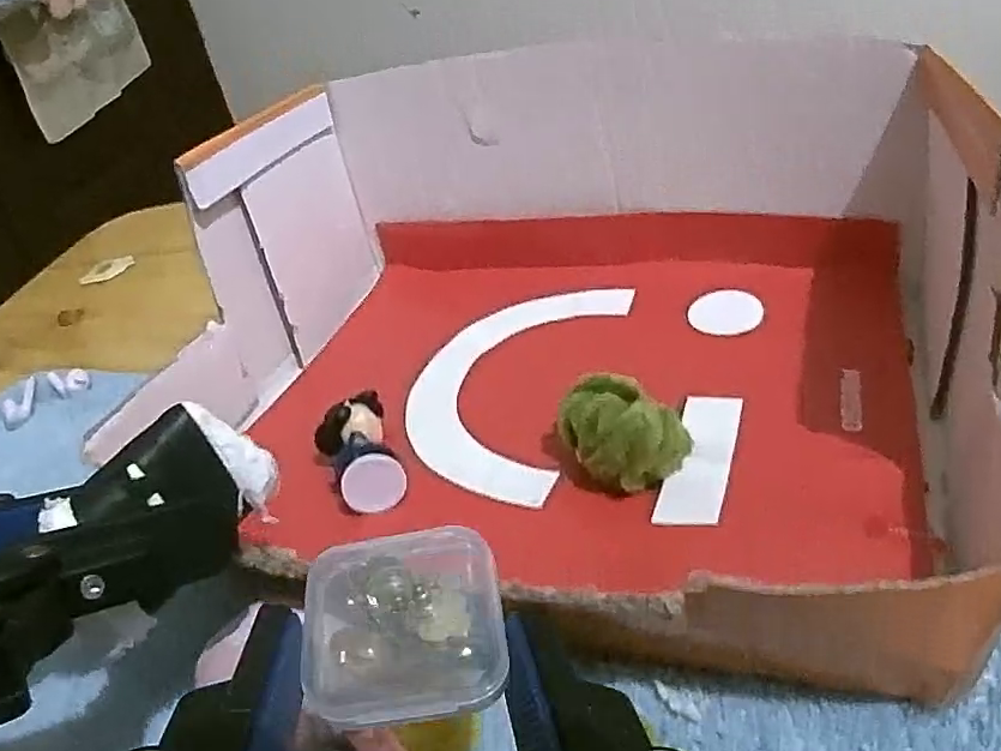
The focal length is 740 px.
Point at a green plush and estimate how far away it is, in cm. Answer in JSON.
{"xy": [627, 438], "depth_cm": 20.9}
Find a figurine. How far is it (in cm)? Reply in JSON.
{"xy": [367, 470], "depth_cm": 23.6}
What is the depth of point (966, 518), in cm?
15.4
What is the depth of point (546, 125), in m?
0.304
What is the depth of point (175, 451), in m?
0.162
